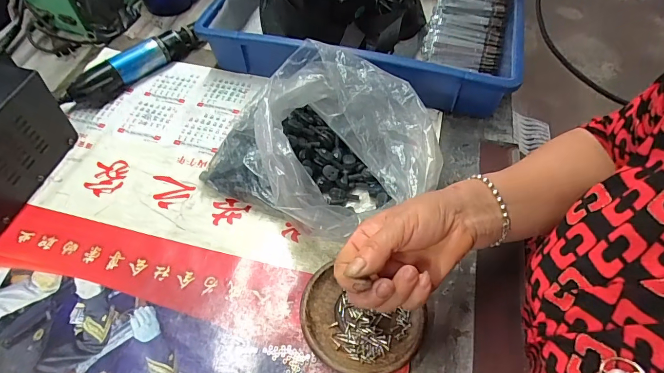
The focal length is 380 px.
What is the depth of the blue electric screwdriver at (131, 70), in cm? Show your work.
Edge pixels: (58, 104), (193, 28)
Real size parallel to the image plane: about 22.7 cm
Size in the image = sqrt((193 - 58)^2 + (104 - 28)^2) = 155 px
Depth = focal length * real size / size in the image = 380 * 22.7 / 155 = 55.7 cm
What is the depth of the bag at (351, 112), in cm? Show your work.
Edge pixels: (258, 91), (437, 185)
Real size parallel to the image plane: about 23.0 cm
Size in the image = sqrt((437 - 258)^2 + (185 - 91)^2) = 202 px
Depth = focal length * real size / size in the image = 380 * 23.0 / 202 = 43.3 cm
